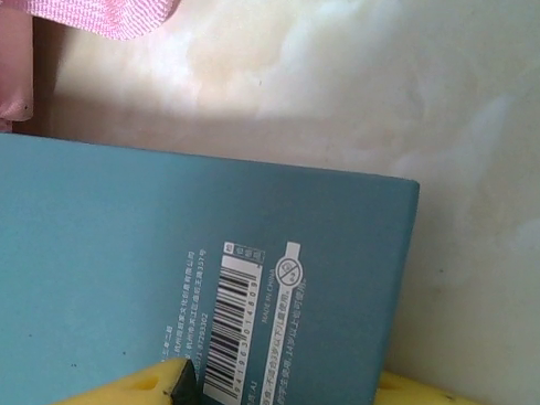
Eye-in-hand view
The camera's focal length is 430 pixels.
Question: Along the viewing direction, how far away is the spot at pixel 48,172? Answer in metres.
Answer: 0.113m.

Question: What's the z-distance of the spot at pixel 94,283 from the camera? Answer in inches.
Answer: 4.0in.

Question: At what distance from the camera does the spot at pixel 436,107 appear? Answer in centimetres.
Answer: 7.3cm.

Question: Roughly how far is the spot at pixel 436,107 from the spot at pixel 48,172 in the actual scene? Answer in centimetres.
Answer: 9.6cm.

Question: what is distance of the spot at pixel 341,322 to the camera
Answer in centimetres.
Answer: 7.0cm.

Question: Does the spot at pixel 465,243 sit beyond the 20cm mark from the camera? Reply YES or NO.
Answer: NO.

